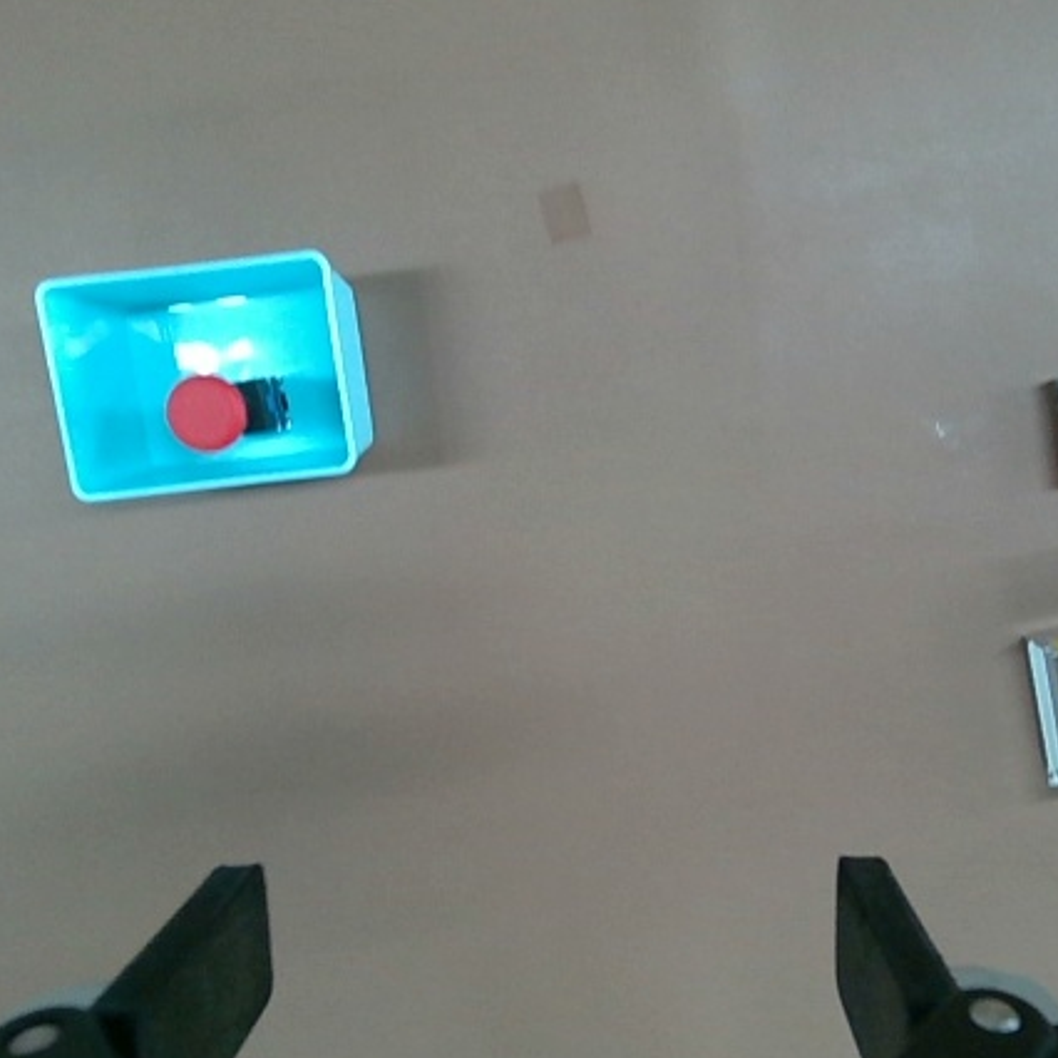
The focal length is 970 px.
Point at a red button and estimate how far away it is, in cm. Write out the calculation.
Pixel: (204, 403)
Edges: (167, 413), (247, 413)
Size in the image = 247 - 167 = 80 px
Actual size ≈ 3.8 cm
Depth = focal length × actual size / size in the image = 970 × 3.8 / 80 = 46.1 cm
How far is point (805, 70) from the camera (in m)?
0.520
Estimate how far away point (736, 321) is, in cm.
53.9
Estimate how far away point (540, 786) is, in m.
0.576
